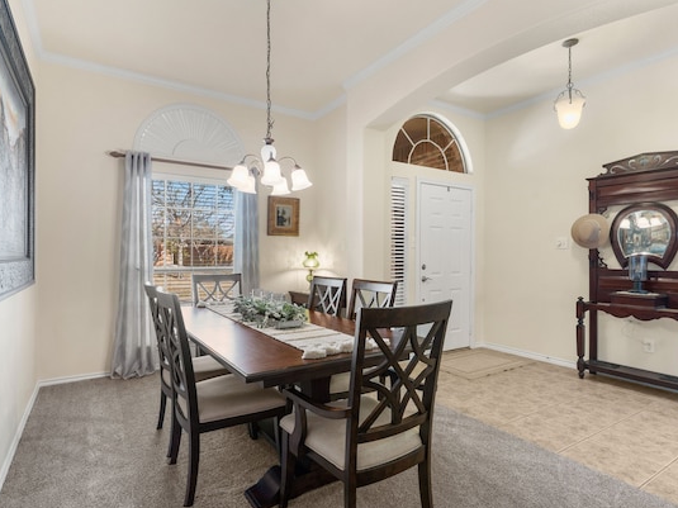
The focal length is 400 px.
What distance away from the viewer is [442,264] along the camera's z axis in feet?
15.9

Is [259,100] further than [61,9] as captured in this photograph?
Yes

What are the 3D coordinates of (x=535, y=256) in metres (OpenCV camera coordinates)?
(2.23, 0.03, 4.60)

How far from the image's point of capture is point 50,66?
3.43 m

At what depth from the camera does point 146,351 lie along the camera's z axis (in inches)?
148

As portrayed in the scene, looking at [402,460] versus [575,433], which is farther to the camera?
[575,433]

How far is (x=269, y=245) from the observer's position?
181 inches

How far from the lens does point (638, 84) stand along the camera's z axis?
380 cm

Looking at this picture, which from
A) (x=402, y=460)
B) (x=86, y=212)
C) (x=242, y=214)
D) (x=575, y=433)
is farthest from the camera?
(x=242, y=214)

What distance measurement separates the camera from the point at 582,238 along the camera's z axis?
3.99 m

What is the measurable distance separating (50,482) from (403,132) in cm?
427

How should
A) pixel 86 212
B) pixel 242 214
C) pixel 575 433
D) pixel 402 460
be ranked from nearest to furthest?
pixel 402 460 → pixel 575 433 → pixel 86 212 → pixel 242 214

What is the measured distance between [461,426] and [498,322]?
250 cm

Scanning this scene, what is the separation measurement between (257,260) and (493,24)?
3.02 metres

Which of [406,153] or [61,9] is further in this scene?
[406,153]

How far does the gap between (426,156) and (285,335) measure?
3.31m

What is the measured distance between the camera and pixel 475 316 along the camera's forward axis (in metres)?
5.12

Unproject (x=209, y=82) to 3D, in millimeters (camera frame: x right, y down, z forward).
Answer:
(-1327, -1746, 4017)

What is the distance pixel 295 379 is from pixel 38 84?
3598mm

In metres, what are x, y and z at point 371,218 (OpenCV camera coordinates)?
(0.33, -0.36, 4.02)

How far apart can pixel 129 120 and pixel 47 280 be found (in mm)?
1672

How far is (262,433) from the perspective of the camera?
250 centimetres

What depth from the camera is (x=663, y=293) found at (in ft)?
11.7
